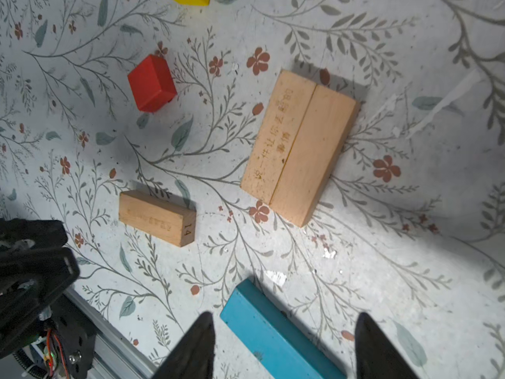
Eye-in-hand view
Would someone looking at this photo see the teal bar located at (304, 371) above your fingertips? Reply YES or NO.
NO
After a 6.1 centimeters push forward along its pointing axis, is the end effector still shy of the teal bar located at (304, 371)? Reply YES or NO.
NO
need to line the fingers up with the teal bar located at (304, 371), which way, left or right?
right
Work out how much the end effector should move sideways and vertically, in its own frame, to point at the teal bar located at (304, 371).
1.4 centimeters to the right and 8.9 centimeters down
